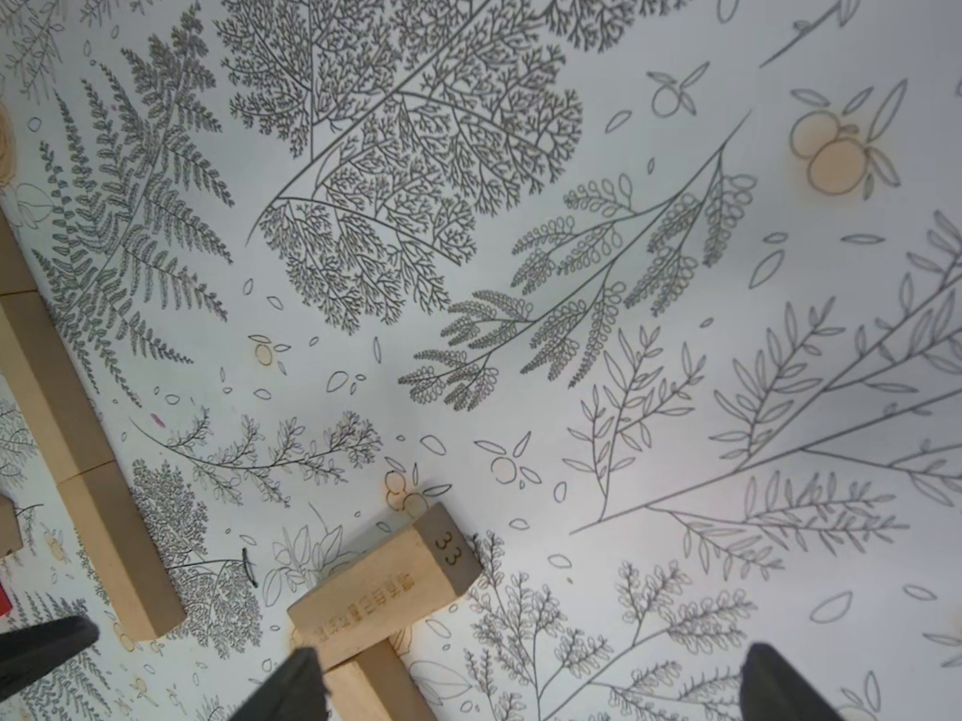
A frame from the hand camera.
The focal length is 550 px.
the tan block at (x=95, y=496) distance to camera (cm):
24
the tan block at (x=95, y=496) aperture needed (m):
0.03
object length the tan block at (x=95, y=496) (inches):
3
